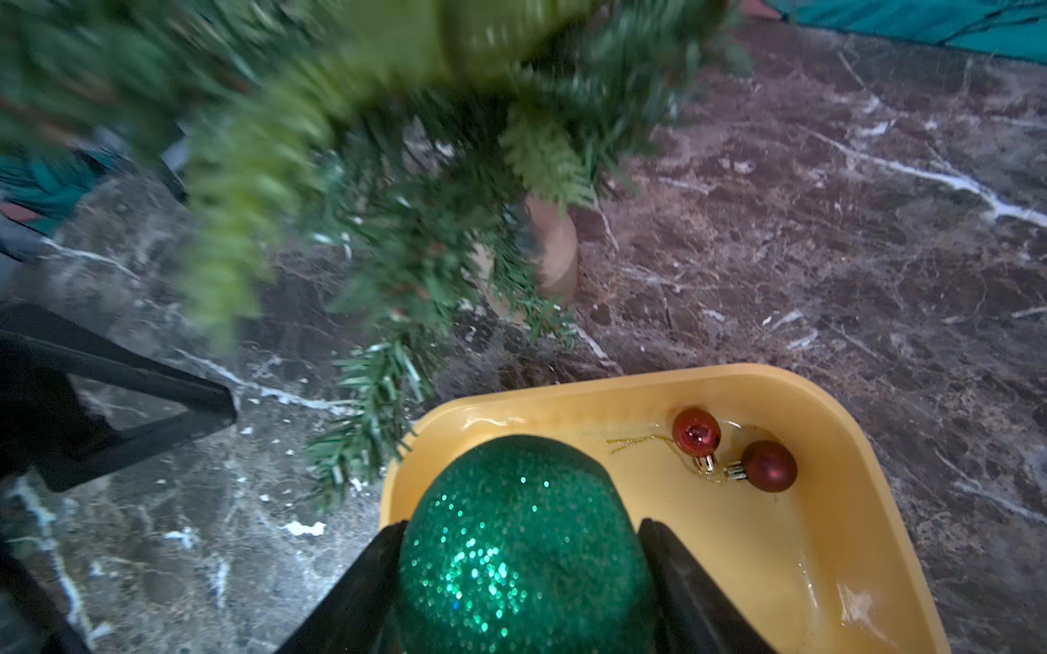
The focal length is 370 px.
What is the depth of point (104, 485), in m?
0.307
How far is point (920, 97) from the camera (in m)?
0.312
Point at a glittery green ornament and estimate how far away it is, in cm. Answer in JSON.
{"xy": [527, 555], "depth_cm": 6.6}
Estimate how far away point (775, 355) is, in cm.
25.9
